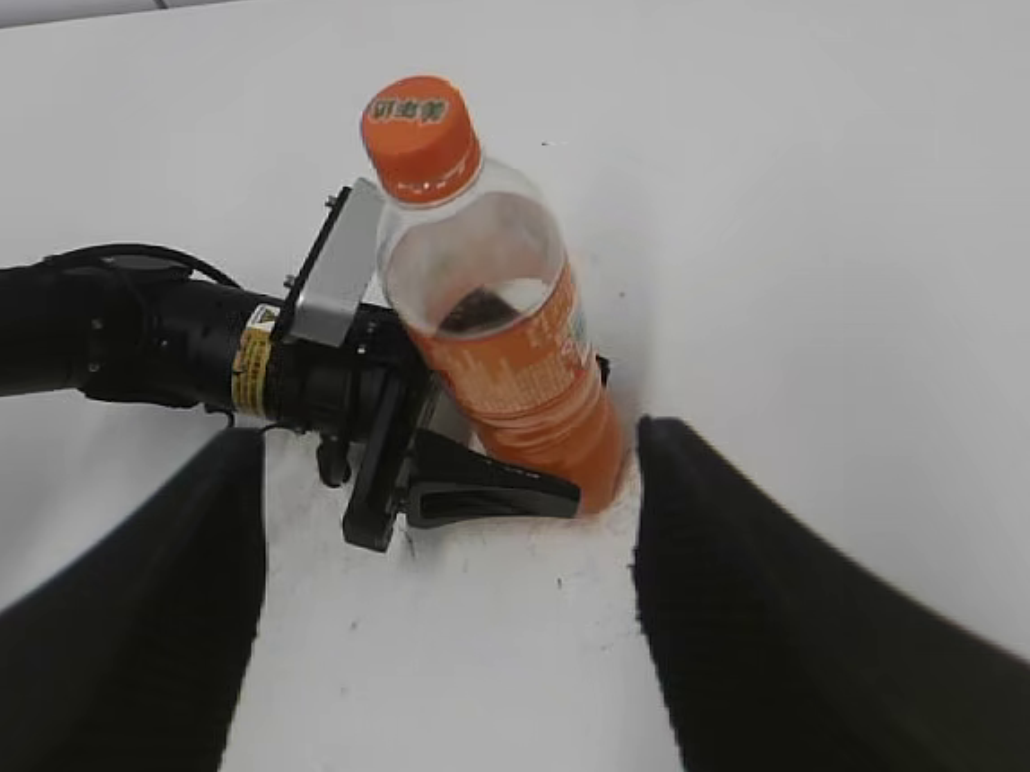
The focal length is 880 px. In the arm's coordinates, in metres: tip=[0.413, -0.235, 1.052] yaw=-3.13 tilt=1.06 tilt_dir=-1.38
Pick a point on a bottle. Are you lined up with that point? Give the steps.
Bottle: pixel (510, 343)
Where the gripper would land if lowered vertically: (659, 766)
Offset right in the image ≈ -0.015 m
Offset up in the image ≈ 0.095 m
Image right, in the arm's axes = (cos(yaw), sin(yaw)) = (cos(-3.13), sin(-3.13)) = (-1.000, -0.012)
Image up, in the arm's axes = (-sin(yaw), cos(yaw)) = (0.012, -1.000)
Move = offset right * image right + offset up * image up = -0.015 * (-1.000, -0.012) + 0.095 * (0.012, -1.000) = (0.016, -0.095) m
New position = tip + move = (0.413, -0.235) + (0.016, -0.095) = (0.429, -0.330) m
Length of the move = sqrt(0.016^2 + (-0.095)^2) = 0.096 m
Lined up (within 0.02 m)? 0.096 >= 0.02, so no
